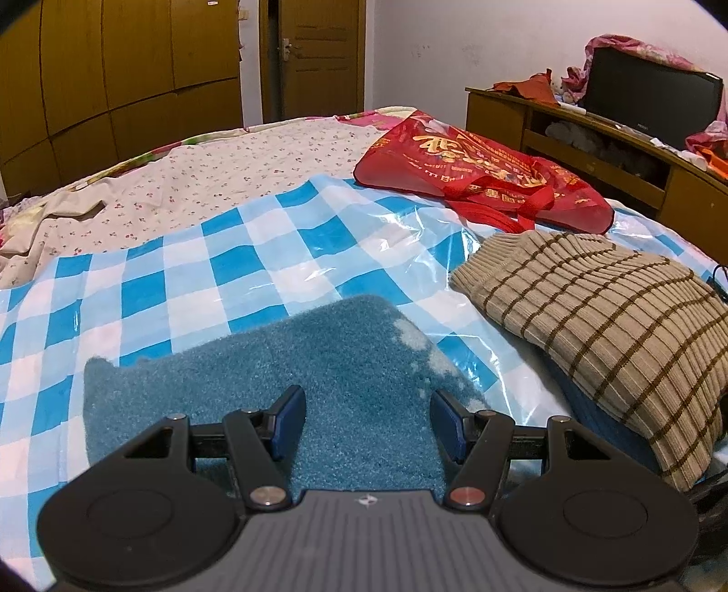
Of pixel (269, 61) and pixel (132, 167), the camera is closer to pixel (132, 167).
The distance from the camera to pixel (321, 303) comes out to 311 millimeters.
The distance from the camera to pixel (371, 314) comes out to 201 millimeters.
Pixel (610, 400) has a depth from the camera of 174 millimeters.
The camera is separated from pixel (281, 221) by 407 millimeters.
The 3D distance between pixel (321, 303) and pixel (142, 111) comes to 1985 millimeters.
A string stretched from pixel (269, 61) to pixel (281, 221) would measure 2463 millimeters.
